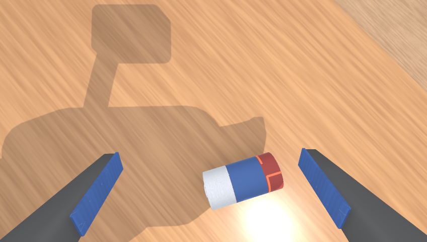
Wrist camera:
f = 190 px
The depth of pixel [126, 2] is 16.0 centimeters.
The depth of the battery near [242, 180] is 12.0 centimeters.
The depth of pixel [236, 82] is 15.3 centimeters.
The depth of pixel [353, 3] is 94.0 centimeters.
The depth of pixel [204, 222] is 14.1 centimeters.
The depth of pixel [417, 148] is 15.0 centimeters.
